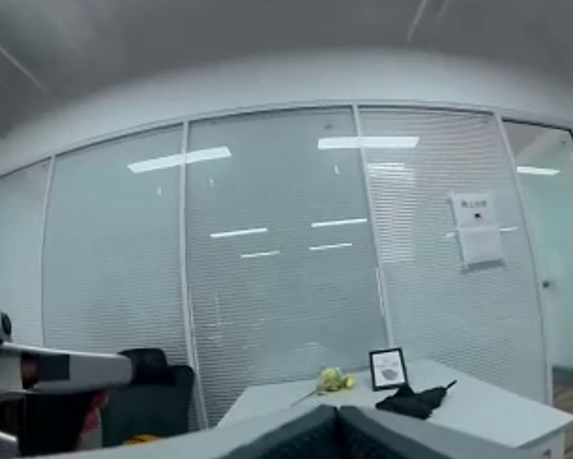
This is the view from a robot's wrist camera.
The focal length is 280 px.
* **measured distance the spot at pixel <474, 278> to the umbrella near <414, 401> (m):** 1.13
